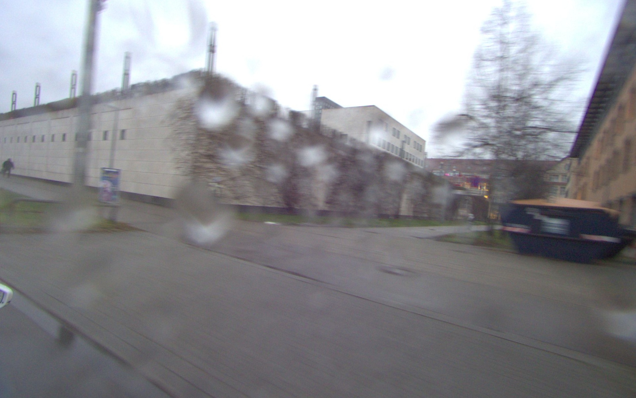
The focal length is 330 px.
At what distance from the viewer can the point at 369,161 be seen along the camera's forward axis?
3094cm

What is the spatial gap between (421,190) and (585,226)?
33.9 metres

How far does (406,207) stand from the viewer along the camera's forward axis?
40261mm

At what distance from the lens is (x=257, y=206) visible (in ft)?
63.7

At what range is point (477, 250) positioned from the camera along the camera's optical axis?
11.9 m

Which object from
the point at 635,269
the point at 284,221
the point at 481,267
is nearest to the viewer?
the point at 481,267

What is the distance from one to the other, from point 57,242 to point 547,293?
9364 mm

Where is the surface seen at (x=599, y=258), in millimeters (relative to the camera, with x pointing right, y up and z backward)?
(11155, -1950, -13018)

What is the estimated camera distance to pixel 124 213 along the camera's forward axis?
12043mm

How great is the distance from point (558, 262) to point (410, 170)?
3015 cm

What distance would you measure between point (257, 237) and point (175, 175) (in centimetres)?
947

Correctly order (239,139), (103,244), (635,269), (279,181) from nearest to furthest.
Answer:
(103,244)
(635,269)
(239,139)
(279,181)

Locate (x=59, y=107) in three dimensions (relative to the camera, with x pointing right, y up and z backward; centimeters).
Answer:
(-2174, 806, -2729)

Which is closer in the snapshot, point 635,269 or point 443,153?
point 635,269

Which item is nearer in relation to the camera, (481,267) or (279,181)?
(481,267)

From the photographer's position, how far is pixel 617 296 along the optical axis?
6111mm

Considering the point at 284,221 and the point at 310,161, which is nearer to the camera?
the point at 284,221

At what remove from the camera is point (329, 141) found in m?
25.0

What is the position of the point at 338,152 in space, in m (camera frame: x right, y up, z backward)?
(1.51, 4.29, -26.17)

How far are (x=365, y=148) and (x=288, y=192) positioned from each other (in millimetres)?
12348

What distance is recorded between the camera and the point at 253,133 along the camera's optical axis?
735 inches

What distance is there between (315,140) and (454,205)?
45330 millimetres

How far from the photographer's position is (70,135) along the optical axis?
24710 millimetres
